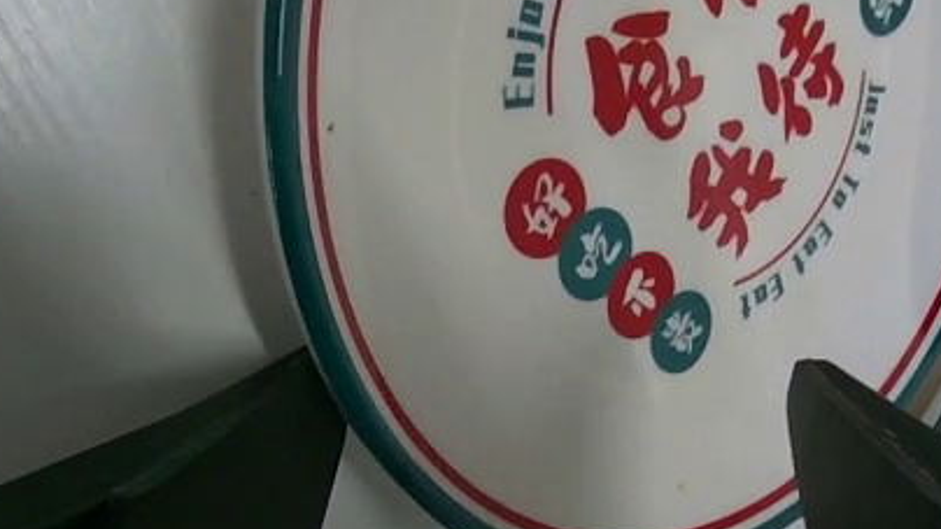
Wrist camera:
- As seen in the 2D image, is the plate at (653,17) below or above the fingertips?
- above
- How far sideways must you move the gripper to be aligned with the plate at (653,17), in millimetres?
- right by 16 millimetres
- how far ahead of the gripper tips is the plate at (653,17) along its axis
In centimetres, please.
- 6.4 centimetres
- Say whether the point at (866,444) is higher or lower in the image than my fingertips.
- lower
